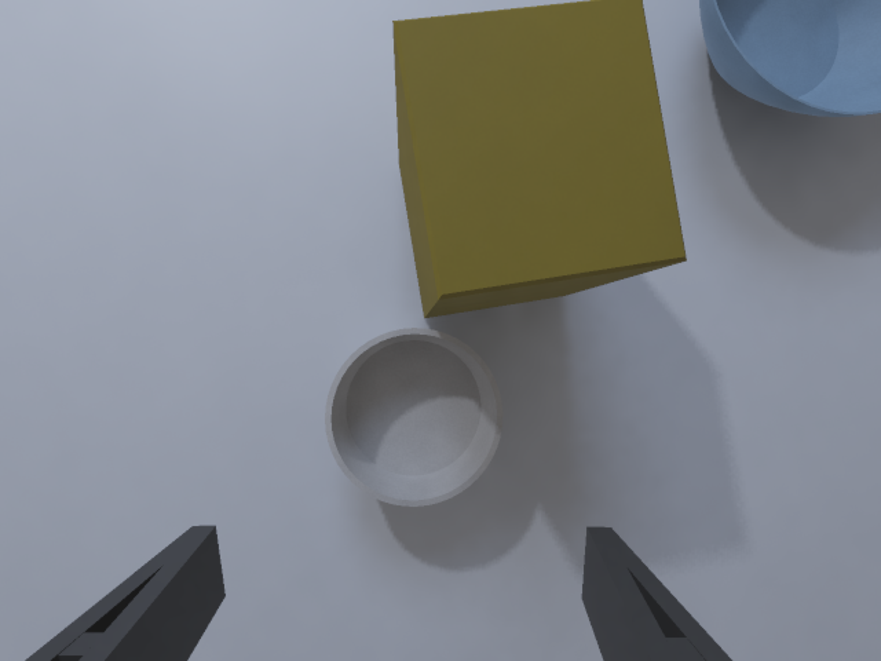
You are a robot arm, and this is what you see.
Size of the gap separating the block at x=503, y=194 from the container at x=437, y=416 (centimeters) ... 0.5
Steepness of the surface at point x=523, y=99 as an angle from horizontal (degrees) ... 0
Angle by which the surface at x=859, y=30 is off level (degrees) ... 49
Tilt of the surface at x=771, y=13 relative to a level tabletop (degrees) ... 0
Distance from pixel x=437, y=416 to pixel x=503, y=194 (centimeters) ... 10.5
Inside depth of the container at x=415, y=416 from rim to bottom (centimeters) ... 2.2
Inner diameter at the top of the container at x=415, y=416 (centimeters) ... 6.1
